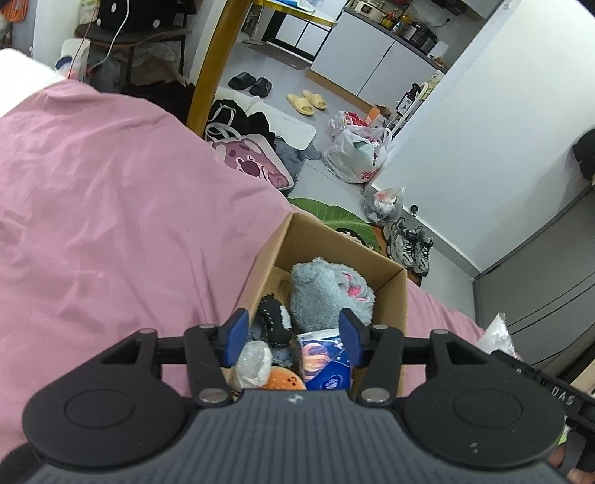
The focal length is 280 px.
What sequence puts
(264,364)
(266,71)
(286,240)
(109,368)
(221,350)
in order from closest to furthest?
1. (109,368)
2. (221,350)
3. (264,364)
4. (286,240)
5. (266,71)

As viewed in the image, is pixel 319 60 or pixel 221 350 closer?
pixel 221 350

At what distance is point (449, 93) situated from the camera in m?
0.894

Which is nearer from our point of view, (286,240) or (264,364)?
(264,364)

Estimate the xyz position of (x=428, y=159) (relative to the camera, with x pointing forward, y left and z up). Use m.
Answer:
(1.134, -0.626, 0.415)

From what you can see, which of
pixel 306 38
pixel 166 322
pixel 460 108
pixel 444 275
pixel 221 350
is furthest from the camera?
pixel 306 38

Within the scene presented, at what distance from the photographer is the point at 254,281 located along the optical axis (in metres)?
0.263

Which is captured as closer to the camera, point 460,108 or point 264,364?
point 264,364

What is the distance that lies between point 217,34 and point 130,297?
2.439ft

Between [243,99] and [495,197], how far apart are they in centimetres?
141.2

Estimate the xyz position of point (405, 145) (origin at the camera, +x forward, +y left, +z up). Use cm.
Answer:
(113.9, -51.4, 47.1)

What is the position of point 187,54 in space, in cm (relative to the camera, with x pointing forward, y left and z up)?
(104.7, 52.8, 95.9)

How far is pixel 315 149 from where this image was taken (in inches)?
54.57

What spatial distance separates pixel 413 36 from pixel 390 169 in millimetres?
1544

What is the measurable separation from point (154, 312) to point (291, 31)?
116.75 inches

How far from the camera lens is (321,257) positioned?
0.301 m

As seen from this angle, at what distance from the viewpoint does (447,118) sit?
971 millimetres

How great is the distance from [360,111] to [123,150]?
210.2cm

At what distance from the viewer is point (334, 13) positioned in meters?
1.887

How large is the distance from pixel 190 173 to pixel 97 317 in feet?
0.757

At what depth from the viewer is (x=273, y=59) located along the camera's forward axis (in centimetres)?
205.5

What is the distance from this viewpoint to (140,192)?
31.4 centimetres

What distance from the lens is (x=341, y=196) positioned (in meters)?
1.261
